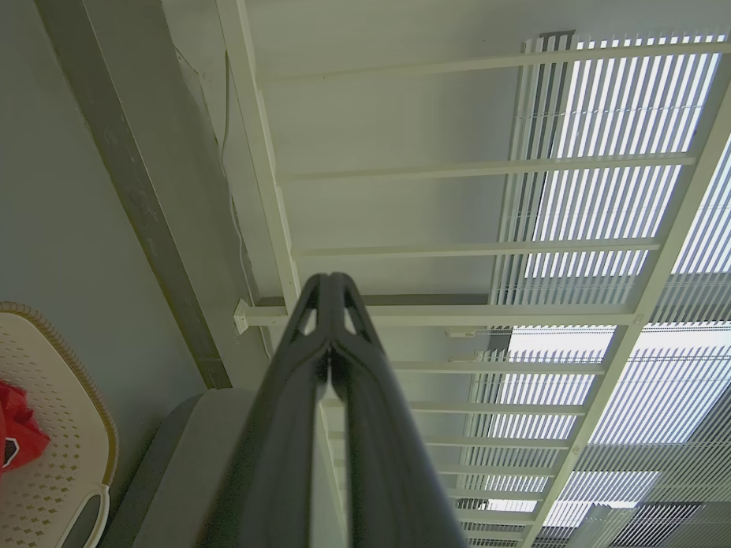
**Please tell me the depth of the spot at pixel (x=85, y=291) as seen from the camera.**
555 millimetres.

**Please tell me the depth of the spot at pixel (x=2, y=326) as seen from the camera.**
321 millimetres.

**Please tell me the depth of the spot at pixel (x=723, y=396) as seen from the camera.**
1320 millimetres.

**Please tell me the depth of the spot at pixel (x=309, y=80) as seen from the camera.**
652 millimetres.

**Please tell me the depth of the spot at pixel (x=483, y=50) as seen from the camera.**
832 millimetres.

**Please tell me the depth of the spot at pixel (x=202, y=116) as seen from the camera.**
822 millimetres.

